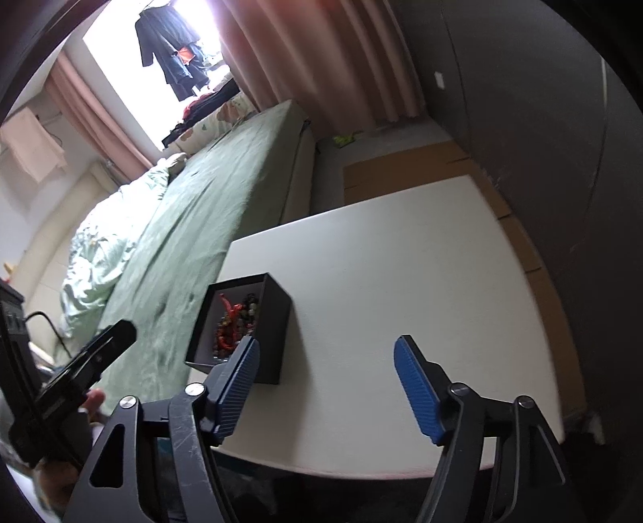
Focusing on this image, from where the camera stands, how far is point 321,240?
34.9 cm

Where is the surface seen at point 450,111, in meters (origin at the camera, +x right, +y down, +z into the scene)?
(0.651, -0.852, 0.953)

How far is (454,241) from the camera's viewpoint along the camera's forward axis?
254mm

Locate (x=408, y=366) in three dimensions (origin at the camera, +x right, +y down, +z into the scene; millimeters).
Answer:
(32, 35, 88)

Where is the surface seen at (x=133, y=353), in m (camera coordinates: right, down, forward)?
(-0.421, 0.169, 0.409)

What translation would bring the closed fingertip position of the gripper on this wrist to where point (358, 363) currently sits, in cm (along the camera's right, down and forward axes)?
(3.1, 4.6, 9.8)

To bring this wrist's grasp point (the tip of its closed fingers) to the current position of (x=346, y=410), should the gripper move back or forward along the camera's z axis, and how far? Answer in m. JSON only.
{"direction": "forward", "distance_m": 0.074}

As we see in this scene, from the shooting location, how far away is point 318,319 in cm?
27.6

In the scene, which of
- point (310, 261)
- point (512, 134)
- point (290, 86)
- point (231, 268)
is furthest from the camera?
point (290, 86)

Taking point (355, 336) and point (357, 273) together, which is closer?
point (355, 336)

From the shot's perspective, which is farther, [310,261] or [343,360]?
[310,261]

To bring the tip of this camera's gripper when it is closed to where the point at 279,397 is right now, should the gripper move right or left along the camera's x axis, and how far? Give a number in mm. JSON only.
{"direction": "left", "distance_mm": 48}

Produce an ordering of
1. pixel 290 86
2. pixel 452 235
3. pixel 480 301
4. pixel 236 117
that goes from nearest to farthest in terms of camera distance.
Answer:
1. pixel 480 301
2. pixel 452 235
3. pixel 290 86
4. pixel 236 117

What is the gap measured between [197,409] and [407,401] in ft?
0.584

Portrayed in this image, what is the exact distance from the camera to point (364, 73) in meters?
1.096

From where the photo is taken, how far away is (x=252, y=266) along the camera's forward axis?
1.246ft

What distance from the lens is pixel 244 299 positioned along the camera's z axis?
283 mm

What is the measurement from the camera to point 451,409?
6.2 centimetres

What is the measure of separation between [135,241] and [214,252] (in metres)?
0.800

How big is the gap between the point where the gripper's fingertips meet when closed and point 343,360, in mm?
117

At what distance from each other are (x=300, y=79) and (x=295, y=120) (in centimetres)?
37.9

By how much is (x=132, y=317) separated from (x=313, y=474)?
582 mm

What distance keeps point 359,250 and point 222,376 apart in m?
0.252

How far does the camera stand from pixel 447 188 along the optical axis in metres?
0.302

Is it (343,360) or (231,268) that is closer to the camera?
(343,360)

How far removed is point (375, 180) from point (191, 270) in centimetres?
96.4

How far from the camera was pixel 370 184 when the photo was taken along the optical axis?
3.692 feet
